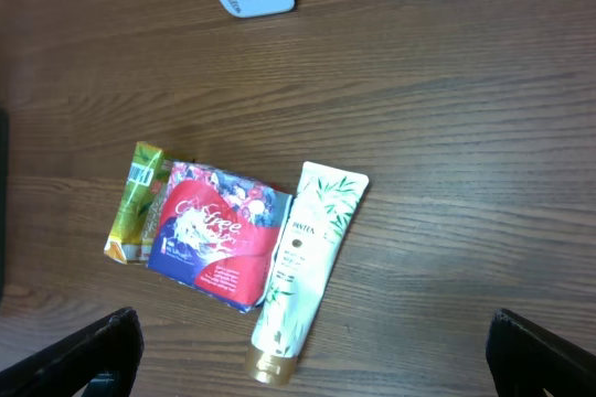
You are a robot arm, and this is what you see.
> Which way must you shift to be aligned with the barcode: left or right?
left
> What is the forward (approach-axis) distance from the jaw tips to the barcode, in cm? Roughly is fine.
29
